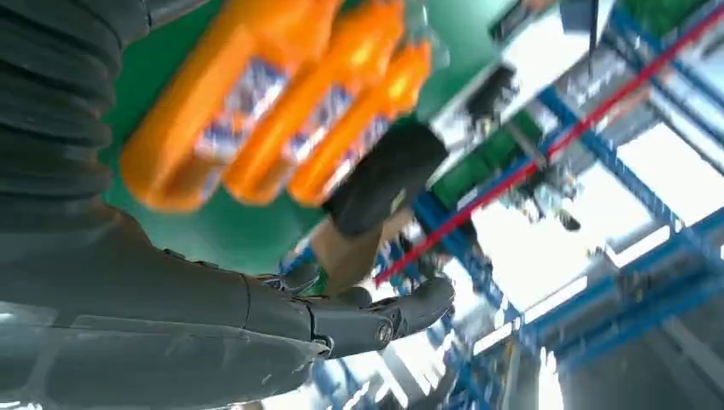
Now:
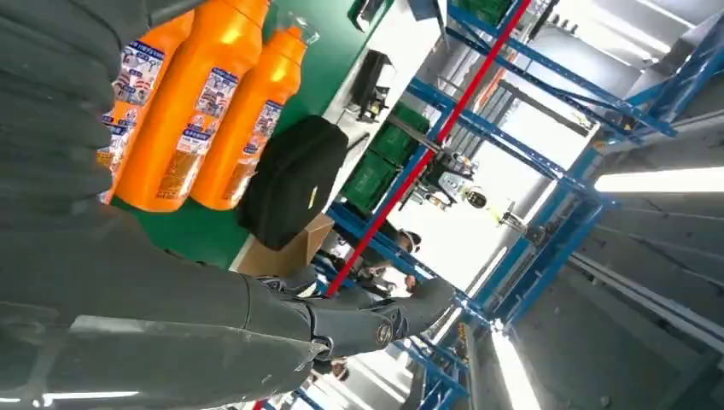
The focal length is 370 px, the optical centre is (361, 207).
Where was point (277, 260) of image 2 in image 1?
[344, 250]
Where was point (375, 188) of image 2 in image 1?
[466, 185]
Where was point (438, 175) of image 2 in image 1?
[535, 184]
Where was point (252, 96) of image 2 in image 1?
[363, 110]
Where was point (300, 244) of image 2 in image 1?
[372, 240]
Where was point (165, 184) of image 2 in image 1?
[263, 178]
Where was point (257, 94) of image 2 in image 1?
[369, 108]
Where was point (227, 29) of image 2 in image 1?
[356, 50]
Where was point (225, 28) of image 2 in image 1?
[355, 49]
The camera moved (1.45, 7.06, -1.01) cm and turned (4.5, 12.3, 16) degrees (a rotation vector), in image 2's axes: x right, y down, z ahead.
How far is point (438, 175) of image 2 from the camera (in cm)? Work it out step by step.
Match in image 1: (535, 184)
Lens distortion: small
Without the rotation = (535, 184) rotated by (-4.5, -12.3, -16) degrees = (438, 180)
Parallax in y = 180 - 175 = 5 px, too small to triangulate
Depth ≈ 387.5 cm
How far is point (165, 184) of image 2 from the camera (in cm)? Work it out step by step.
Match in image 1: (263, 178)
Lens distortion: small
Without the rotation = (263, 178) rotated by (-4.5, -12.3, -16) degrees = (172, 248)
Parallax in y = 248 - 184 = 64 px
Pixels from centre = 248 - 207 = 41 px
Depth = (focal length × move down - pixels from centre × move ahead) / parallax = (370 × 7.06 - 41 × (-1.01)) / 64 = (2612.2 - (-41.41)) / 64 = 2653.61 / 64 = 41.5 cm
